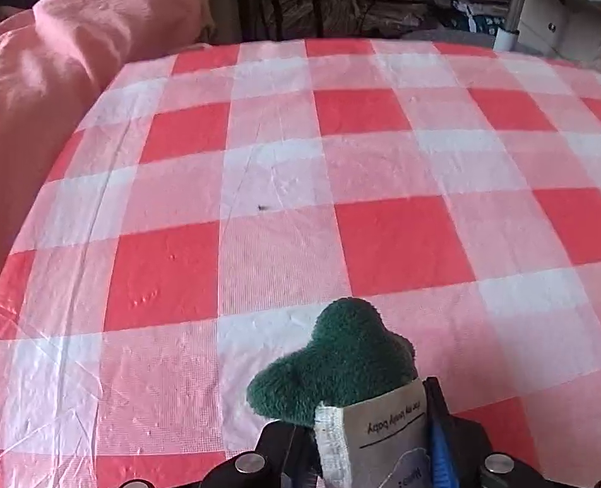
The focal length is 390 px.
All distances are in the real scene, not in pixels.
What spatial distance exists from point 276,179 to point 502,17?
1310 millimetres

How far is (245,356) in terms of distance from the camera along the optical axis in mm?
145

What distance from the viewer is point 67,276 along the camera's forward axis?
0.575 feet

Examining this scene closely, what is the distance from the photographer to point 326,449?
7.5 cm

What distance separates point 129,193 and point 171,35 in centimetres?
31.7

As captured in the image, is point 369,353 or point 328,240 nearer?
point 369,353

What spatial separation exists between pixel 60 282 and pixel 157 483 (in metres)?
0.113

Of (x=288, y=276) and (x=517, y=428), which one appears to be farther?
(x=288, y=276)

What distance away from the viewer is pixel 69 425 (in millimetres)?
129

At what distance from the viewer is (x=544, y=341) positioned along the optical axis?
13.6cm

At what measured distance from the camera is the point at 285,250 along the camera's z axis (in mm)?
175

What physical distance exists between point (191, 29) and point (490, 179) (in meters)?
0.441

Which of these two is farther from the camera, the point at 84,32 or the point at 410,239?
the point at 84,32

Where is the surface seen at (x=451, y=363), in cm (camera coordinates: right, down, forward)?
(5.7, 4.5, 13.5)

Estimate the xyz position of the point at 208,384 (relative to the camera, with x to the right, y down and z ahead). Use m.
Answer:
(-0.036, 0.052, 0.139)

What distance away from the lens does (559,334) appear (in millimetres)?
137

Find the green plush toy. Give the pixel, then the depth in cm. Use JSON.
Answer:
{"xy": [347, 362], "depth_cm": 8.7}

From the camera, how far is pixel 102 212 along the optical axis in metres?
0.200
